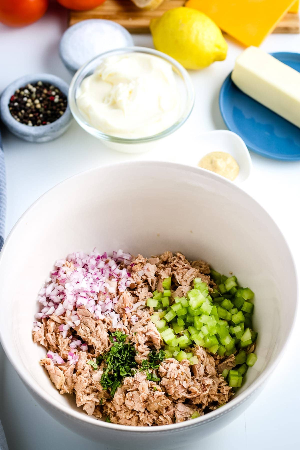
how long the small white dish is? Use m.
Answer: 0.10
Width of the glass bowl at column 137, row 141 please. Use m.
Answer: 0.12
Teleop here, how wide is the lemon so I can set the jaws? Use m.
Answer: 0.05
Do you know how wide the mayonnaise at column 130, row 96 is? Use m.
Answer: 0.10
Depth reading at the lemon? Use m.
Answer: 0.61
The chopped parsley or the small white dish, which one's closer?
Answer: chopped parsley
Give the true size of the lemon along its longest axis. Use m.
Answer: 0.08
